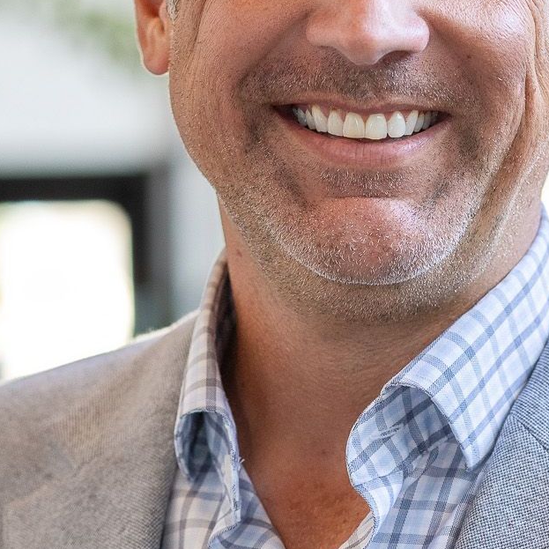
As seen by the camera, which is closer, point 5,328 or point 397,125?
point 397,125

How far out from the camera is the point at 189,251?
24.3 feet

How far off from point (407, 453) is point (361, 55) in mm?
299

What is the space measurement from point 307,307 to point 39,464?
304mm

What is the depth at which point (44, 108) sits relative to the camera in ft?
24.1

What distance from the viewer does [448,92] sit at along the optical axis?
1.25 m

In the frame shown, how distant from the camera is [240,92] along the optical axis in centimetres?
128

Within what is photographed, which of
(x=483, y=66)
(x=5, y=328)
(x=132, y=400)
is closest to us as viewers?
(x=483, y=66)

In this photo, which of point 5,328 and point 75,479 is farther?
point 5,328

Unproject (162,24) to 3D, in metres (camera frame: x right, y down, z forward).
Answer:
(-0.09, -0.20, 1.45)

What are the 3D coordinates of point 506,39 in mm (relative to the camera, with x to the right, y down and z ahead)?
(164, -166, 1257)

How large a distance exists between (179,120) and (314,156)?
13cm

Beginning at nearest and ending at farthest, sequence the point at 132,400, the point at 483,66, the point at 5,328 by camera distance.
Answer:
the point at 483,66 < the point at 132,400 < the point at 5,328

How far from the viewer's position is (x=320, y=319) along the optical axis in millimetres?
1330

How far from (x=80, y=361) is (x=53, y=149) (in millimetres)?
5857

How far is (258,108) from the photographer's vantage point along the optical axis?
1.29 metres

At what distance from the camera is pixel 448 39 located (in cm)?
125

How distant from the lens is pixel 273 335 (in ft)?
4.58

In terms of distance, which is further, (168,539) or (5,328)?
(5,328)

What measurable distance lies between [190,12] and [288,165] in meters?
0.15

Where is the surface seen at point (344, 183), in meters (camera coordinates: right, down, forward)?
(0.05, -0.06, 1.28)

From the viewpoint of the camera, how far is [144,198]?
7.42 meters

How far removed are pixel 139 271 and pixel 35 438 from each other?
5.95 m
